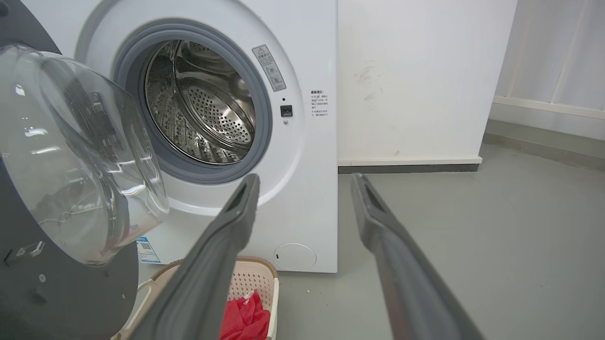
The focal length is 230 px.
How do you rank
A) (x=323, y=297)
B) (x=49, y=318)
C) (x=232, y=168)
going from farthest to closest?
(x=323, y=297) → (x=232, y=168) → (x=49, y=318)

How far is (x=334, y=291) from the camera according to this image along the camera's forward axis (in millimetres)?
623

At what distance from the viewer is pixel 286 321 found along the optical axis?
22.32 inches

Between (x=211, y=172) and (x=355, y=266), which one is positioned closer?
(x=211, y=172)

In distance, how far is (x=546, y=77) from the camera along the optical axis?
3.852 feet

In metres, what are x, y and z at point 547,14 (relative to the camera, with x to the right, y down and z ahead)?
(1.209, -0.747, 1.052)

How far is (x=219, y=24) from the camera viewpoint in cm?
39.2

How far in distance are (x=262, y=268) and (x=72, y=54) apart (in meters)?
0.586

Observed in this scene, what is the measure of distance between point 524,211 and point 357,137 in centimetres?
66.8

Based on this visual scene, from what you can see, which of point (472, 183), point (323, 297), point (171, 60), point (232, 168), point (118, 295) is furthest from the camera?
point (472, 183)

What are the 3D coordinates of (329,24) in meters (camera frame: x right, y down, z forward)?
(0.046, -0.221, 0.359)

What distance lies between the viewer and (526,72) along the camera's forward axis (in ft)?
3.877

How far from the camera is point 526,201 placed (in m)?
0.856

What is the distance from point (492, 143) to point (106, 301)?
1.682 meters

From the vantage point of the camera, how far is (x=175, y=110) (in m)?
0.810

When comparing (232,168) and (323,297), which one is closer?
(232,168)

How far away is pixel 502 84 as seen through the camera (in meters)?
1.227

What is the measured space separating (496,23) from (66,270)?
1.227 metres

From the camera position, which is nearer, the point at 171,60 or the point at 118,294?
the point at 118,294

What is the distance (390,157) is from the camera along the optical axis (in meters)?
1.075

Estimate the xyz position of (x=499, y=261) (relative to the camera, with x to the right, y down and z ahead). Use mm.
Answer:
(575, 271, 650)

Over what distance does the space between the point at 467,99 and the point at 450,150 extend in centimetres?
22.6

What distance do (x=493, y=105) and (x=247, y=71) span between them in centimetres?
151.9
